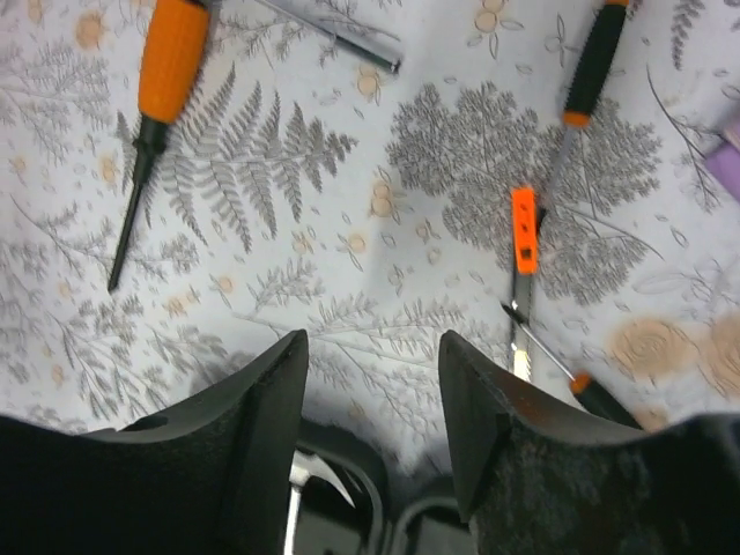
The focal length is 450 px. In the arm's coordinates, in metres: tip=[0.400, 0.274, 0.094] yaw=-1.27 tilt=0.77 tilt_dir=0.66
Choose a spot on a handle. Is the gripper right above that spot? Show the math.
Handle: pixel (599, 49)
Spot straight below the gripper: (429, 291)
Gap right in the picture: about 0.072 m
Gap up in the picture: about 0.107 m
Picture right, in the arm's axes = (cos(yaw), sin(yaw)) = (cos(-1.27), sin(-1.27)) = (0.296, -0.955)
Picture up, in the arm's axes = (-sin(yaw), cos(yaw)) = (0.955, 0.296)
Move = gap right * picture right + gap up * picture up = 0.072 * (0.296, -0.955) + 0.107 * (0.955, 0.296) = (0.123, -0.037) m
New position = tip + move = (0.400, 0.274) + (0.123, -0.037) = (0.523, 0.237) m
Length of the move = sqrt(0.123^2 + (-0.037)^2) = 0.128 m
Lined up (within 0.02 m)? 0.128 >= 0.02, so no
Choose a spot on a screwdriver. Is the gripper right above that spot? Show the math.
Screwdriver: pixel (178, 28)
Spot straight below the gripper: (429, 291)
Gap right in the picture: about -0.122 m
Gap up in the picture: about 0.131 m
Picture right, in the arm's axes = (cos(yaw), sin(yaw)) = (cos(-1.27), sin(-1.27)) = (0.296, -0.955)
Picture up, in the arm's axes = (-sin(yaw), cos(yaw)) = (0.955, 0.296)
Move = gap right * picture right + gap up * picture up = -0.122 * (0.296, -0.955) + 0.131 * (0.955, 0.296) = (0.089, 0.155) m
New position = tip + move = (0.400, 0.274) + (0.089, 0.155) = (0.489, 0.429) m
Length of the move = sqrt(0.089^2 + 0.155^2) = 0.179 m
Lined up (within 0.02 m)? 0.179 >= 0.02, so no
